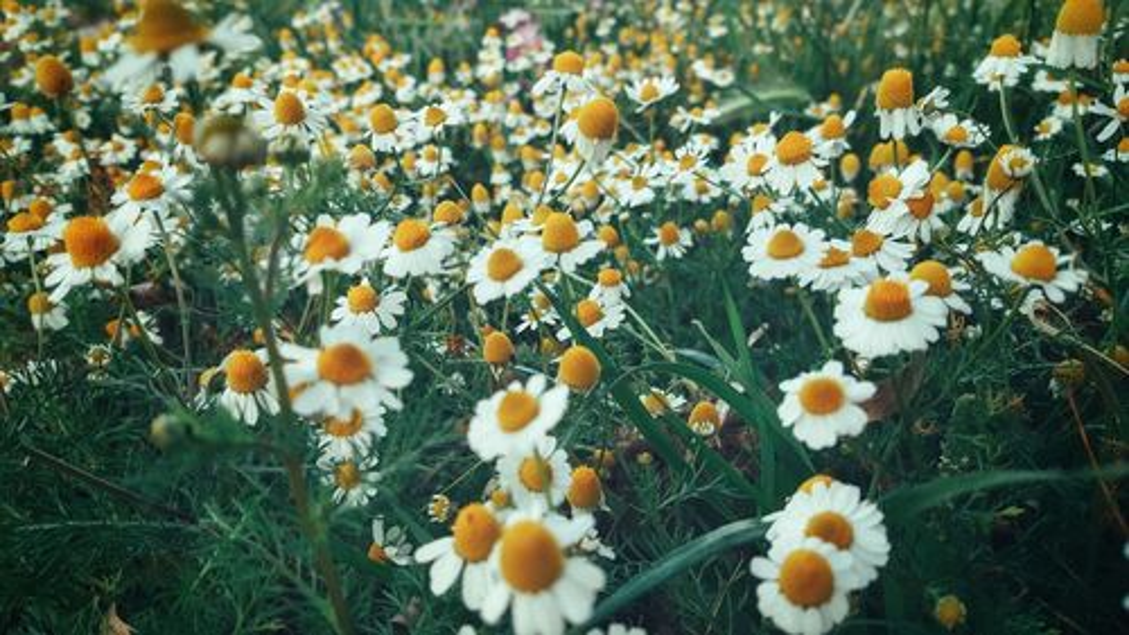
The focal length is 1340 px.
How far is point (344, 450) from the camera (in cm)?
21.6
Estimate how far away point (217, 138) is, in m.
0.170
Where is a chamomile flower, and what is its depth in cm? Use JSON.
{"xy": [346, 371], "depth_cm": 19.0}
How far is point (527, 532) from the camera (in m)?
0.172
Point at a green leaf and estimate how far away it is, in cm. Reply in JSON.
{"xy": [678, 566], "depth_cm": 19.4}
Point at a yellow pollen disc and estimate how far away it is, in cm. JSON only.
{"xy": [531, 557], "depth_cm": 17.0}
